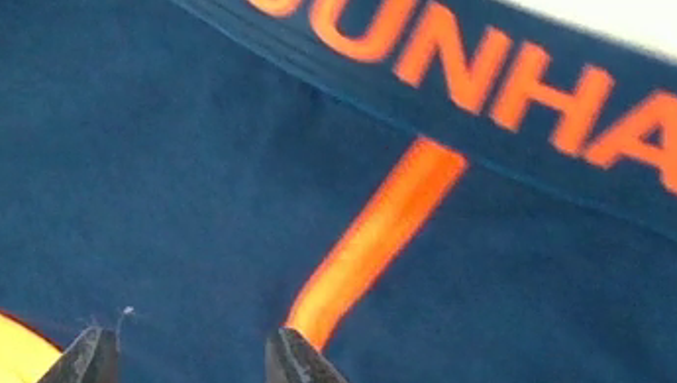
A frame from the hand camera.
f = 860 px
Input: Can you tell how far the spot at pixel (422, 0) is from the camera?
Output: About 17.5 cm.
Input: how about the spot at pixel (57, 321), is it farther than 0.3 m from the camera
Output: No.
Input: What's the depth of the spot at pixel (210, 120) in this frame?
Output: About 19.6 cm.
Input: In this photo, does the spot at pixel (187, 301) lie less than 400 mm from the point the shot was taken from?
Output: Yes.
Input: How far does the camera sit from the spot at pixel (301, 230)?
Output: About 19.6 cm.
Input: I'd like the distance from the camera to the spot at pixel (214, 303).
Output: About 21.7 cm.
